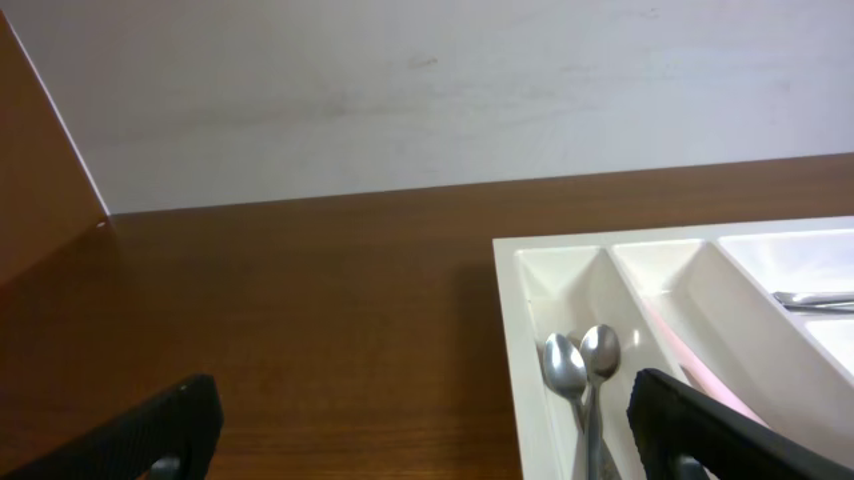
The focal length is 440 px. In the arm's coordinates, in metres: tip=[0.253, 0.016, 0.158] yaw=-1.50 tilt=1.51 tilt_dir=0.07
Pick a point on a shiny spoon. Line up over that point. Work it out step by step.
Shiny spoon: at (601, 342)
Spot straight below the gripper: below the picture
Gap right in the picture ≈ 0.106 m
Gap up in the picture ≈ 0.159 m
Picture right, in the arm's axes = (cos(yaw), sin(yaw)) = (cos(-1.50), sin(-1.50)) = (0.071, -0.997)
Picture up, in the arm's axes = (-sin(yaw), cos(yaw)) = (0.997, 0.071)
Move = gap right × picture right + gap up × picture up = 0.106 × (0.071, -0.997) + 0.159 × (0.997, 0.071) = (0.166, -0.094) m
Goal = tip + move = (0.253, 0.016) + (0.166, -0.094) = (0.419, -0.078) m
Length of the move = √(0.166² + (-0.094)²) = 0.191 m
Already lined up (within 0.02 m)? 0.191 ≥ 0.02, so no
